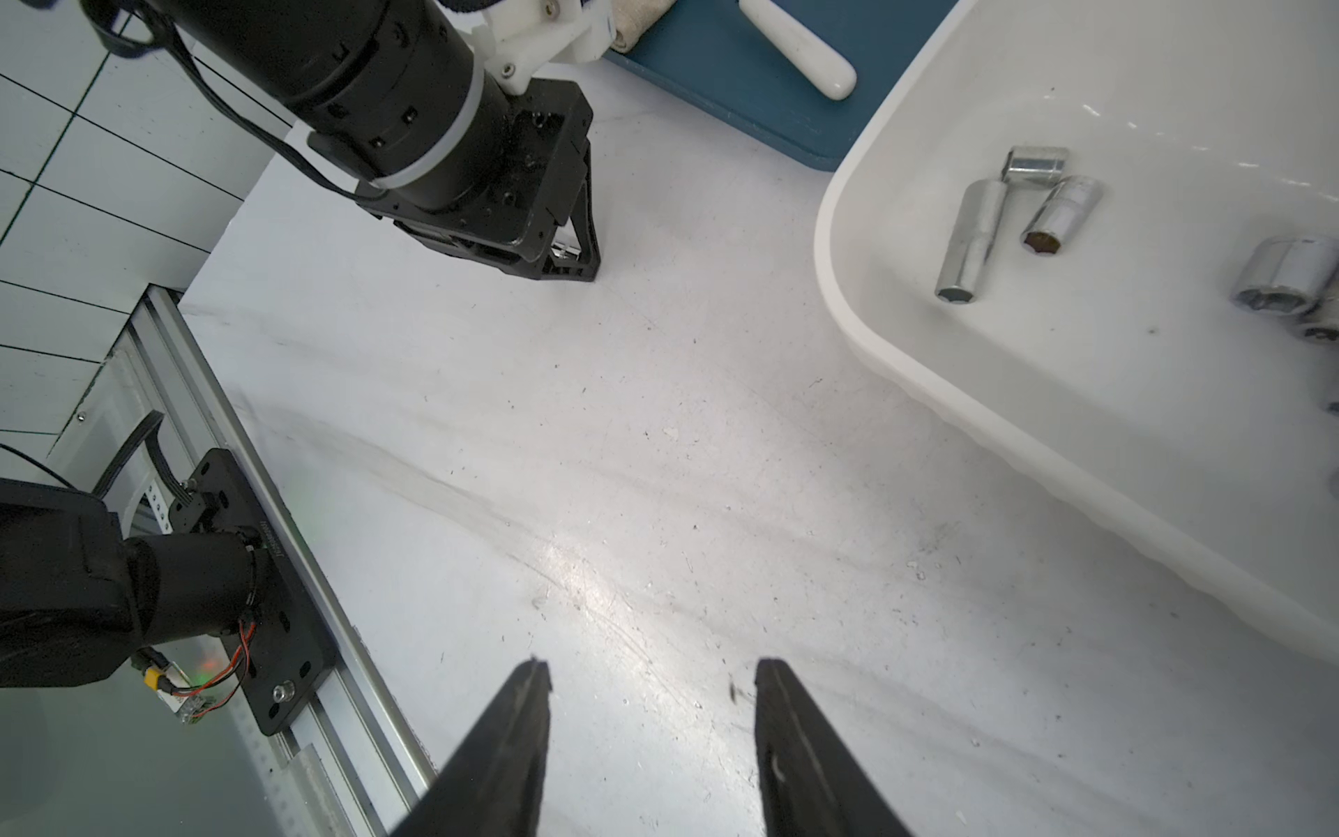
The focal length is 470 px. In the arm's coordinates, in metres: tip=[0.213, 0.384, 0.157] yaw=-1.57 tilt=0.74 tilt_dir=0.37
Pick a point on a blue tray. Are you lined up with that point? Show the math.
Blue tray: pixel (704, 54)
Going straight down, the gripper lands at: (750, 597)
Offset right in the picture ≈ -0.015 m
Offset up in the picture ≈ 0.291 m
Picture right, in the arm's axes = (cos(yaw), sin(yaw)) = (cos(-1.57), sin(-1.57)) = (0.001, -1.000)
Picture up, in the arm's axes = (-sin(yaw), cos(yaw)) = (1.000, 0.001)
Move = offset right * picture right + offset up * picture up = -0.015 * (0.001, -1.000) + 0.291 * (1.000, 0.001) = (0.291, 0.015) m
New position = tip + move = (0.213, 0.384) + (0.291, 0.015) = (0.504, 0.399) m
Distance to move = sqrt(0.291^2 + 0.015^2) = 0.291 m
Lined up (within 0.02 m)? 0.291 >= 0.02, so no
